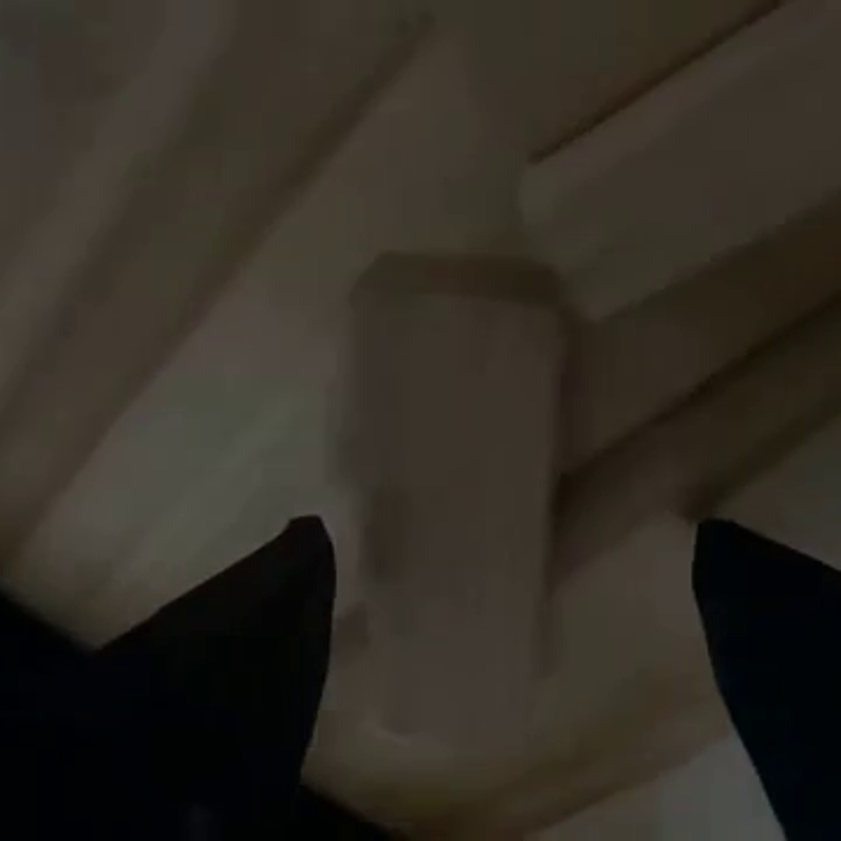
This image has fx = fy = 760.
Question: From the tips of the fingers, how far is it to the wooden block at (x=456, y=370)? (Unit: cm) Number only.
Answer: 3

